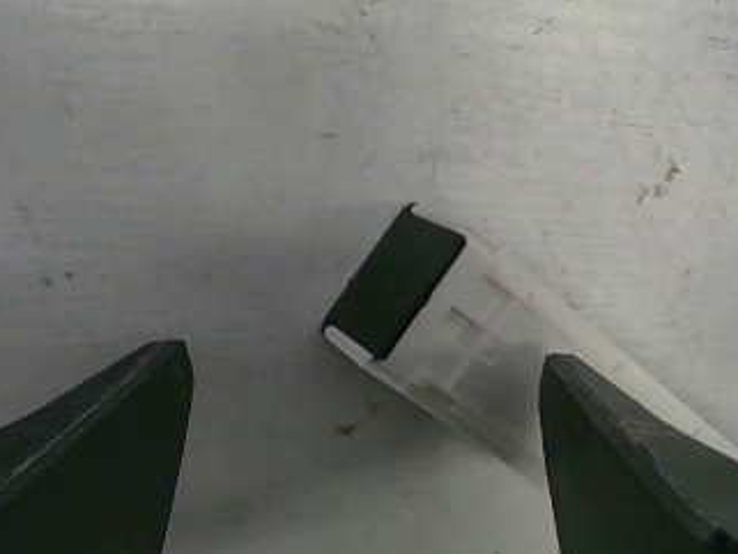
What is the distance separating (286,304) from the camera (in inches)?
6.23

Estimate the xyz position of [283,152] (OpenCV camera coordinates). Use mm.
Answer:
(-14, -21, 152)

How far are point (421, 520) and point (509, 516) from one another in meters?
0.021

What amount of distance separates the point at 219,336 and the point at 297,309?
0.014 metres

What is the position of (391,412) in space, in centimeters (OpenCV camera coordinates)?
(0.4, 2.6, 17.2)

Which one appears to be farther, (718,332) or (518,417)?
(718,332)

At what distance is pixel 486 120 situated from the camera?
0.165 meters

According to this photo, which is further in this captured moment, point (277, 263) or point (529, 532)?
point (529, 532)

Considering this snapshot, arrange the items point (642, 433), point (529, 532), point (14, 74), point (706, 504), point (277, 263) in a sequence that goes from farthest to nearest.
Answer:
point (529, 532), point (277, 263), point (14, 74), point (642, 433), point (706, 504)

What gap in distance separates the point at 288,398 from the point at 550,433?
0.048 m

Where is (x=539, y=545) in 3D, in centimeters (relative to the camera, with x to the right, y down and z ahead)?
(3.7, 5.8, 19.4)

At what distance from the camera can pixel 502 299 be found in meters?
0.149

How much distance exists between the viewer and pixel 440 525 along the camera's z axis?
182 mm

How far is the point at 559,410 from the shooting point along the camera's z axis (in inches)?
5.17

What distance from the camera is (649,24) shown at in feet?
0.573

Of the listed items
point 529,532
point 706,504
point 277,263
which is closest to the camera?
point 706,504

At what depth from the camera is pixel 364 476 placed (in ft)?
0.567

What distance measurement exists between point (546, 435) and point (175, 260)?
0.216 feet

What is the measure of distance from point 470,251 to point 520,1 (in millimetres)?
50

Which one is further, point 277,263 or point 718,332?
point 718,332

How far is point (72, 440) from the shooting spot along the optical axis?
10.3 cm

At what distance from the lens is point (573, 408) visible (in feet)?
0.399

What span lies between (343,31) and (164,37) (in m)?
0.030
